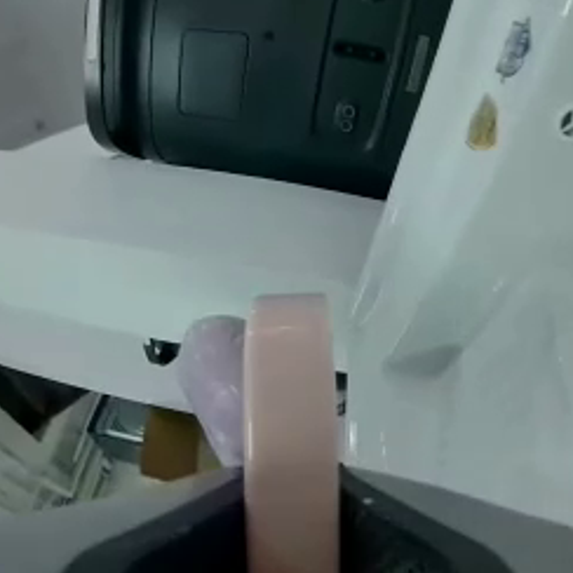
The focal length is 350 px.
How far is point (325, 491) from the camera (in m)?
0.086
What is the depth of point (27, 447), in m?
2.250
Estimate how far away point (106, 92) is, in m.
0.557
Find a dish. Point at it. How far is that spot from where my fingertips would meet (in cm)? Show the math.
Where the fingertips would meet: pixel (283, 464), depth ~ 10.7 cm
Dish: pixel (290, 426), depth ~ 9.1 cm
Ahead = object depth - fingertip depth = 9.1 - 10.7 = -1.6 cm
Right of the fingertips ~ 0.3 cm
Down from the fingertips ~ -1.9 cm
Distance = sqrt(ahead**2 + right**2 + down**2) = sqrt((-1.6)**2 + 0.3**2 + (-1.9)**2) = 2.5 cm
